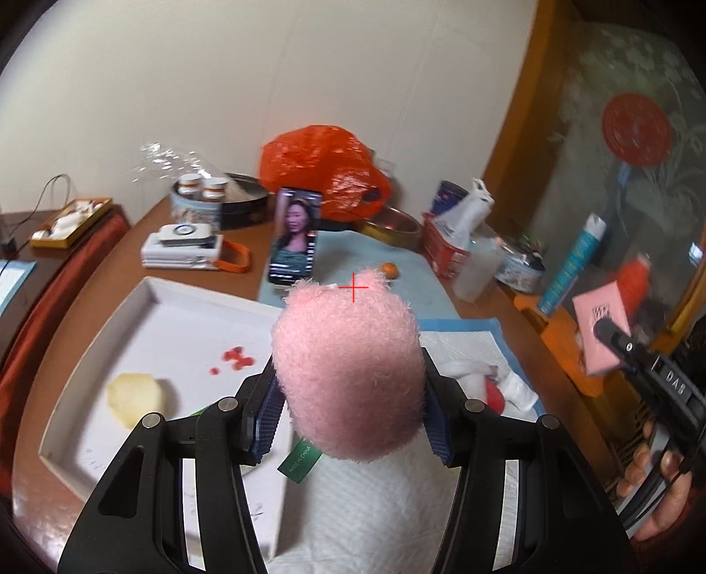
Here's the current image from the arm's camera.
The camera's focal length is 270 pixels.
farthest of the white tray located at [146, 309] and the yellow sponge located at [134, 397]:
The white tray
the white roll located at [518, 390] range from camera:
34.2 cm
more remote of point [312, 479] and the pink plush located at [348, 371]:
Point [312, 479]
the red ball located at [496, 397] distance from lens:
31.3 cm
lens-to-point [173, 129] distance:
57.5 cm
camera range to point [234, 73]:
52.8 cm
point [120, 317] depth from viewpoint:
26.2 cm
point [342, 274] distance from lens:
54.1 cm
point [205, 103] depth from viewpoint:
56.2 cm
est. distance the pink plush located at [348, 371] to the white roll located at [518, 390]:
39.2 cm
